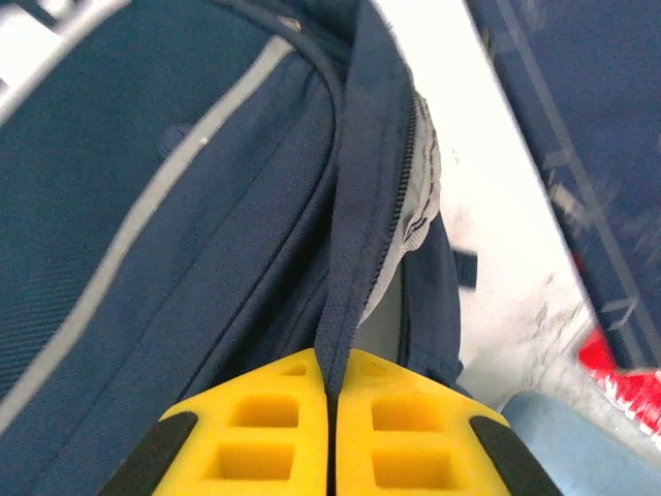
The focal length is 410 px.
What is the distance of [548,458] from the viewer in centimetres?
19.4

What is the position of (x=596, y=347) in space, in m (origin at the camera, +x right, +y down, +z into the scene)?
(0.168, 0.064, 0.251)

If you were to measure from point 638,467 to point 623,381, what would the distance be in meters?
0.056

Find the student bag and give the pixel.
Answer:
[155,227]

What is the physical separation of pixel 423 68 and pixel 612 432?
271mm

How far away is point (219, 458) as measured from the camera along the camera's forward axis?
0.058 m

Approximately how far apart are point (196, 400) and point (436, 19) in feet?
1.115

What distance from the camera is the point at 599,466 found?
7.81 inches

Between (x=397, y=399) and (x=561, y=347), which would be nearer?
(x=397, y=399)

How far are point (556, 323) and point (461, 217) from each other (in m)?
0.090

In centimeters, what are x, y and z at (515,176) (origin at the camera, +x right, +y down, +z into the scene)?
(13.2, -4.9, 28.4)

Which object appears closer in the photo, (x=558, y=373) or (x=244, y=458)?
(x=244, y=458)

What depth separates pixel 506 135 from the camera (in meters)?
0.292

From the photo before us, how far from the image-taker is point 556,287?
0.263 m

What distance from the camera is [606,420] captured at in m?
0.242

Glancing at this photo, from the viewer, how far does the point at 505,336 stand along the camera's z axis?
9.87 inches

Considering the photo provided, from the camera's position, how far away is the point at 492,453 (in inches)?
2.16

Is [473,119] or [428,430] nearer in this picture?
[428,430]
